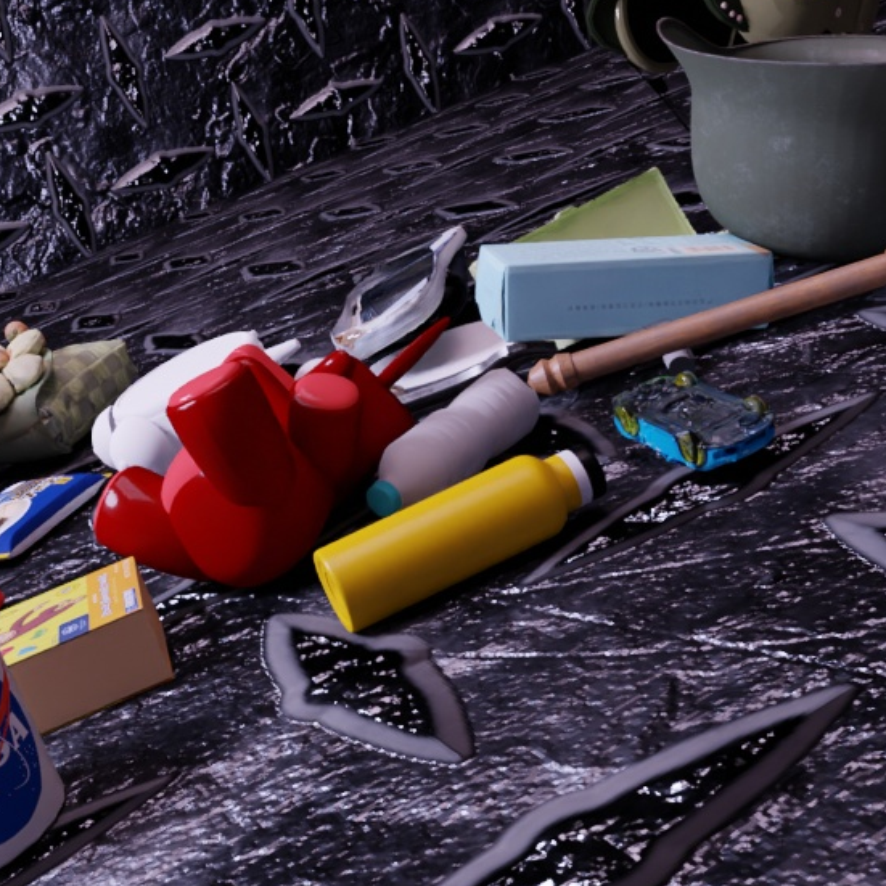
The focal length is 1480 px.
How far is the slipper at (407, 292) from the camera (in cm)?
119.6
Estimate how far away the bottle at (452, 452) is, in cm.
84.2
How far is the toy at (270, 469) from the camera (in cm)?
84.5
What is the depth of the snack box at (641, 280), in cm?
93.1
